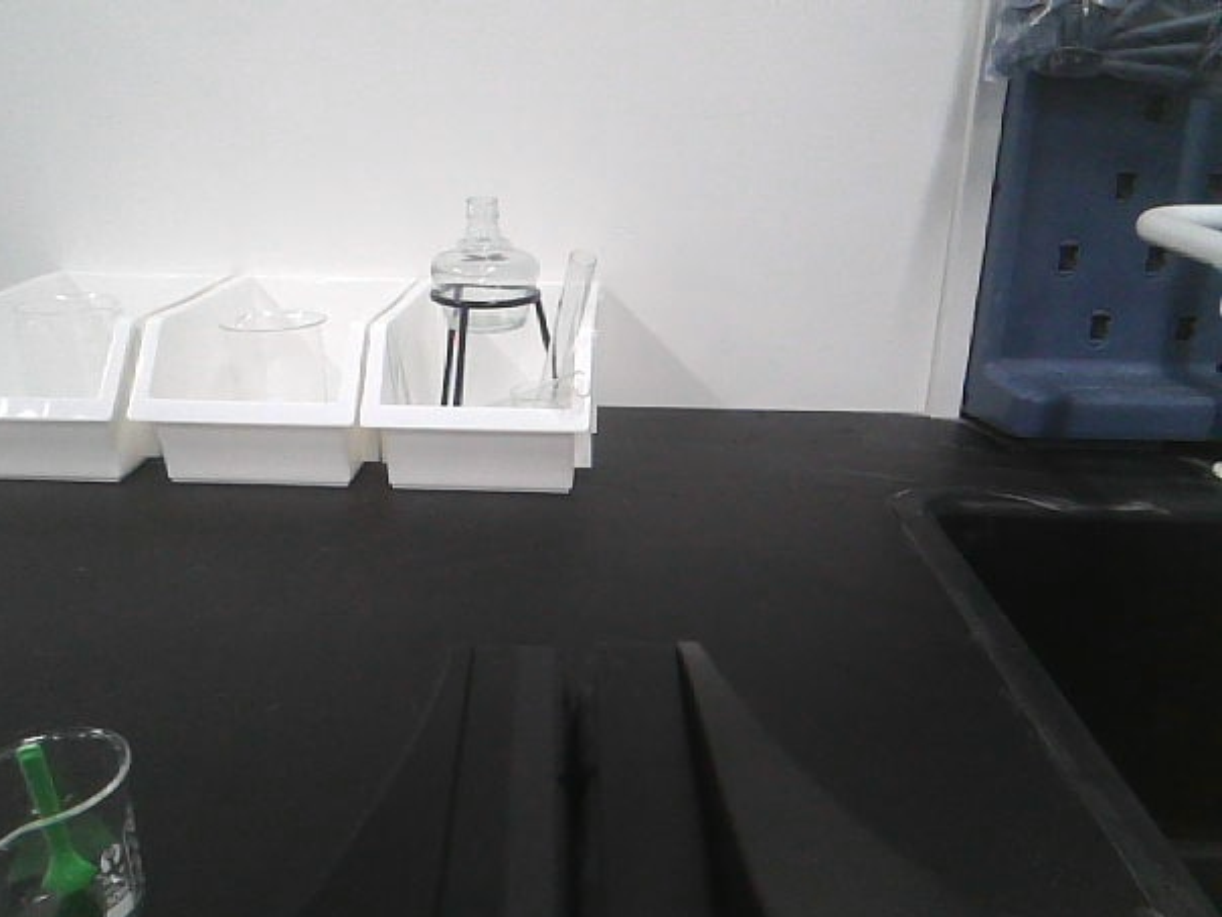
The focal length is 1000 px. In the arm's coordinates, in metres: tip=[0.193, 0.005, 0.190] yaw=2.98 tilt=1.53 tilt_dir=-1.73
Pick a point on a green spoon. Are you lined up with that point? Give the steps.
Green spoon: at (45, 806)
Spot straight below the gripper: below the picture
Error right in the picture ≈ -0.170 m
Error up in the picture ≈ 0.161 m
Picture right, in the arm's axes = (cos(yaw), sin(yaw)) = (cos(2.98), sin(2.98)) = (-0.987, 0.161)
Picture up, in the arm's axes = (-sin(yaw), cos(yaw)) = (-0.161, -0.987)
Move = error right × picture right + error up × picture up = -0.170 × (-0.987, 0.161) + 0.161 × (-0.161, -0.987) = (0.142, -0.186) m
Goal = tip + move = (0.193, 0.005) + (0.142, -0.186) = (0.335, -0.181) m
Distance to move = √(0.142² + (-0.186)²) = 0.234 m
Lined up (within 0.02 m)? 0.234 ≥ 0.02, so no
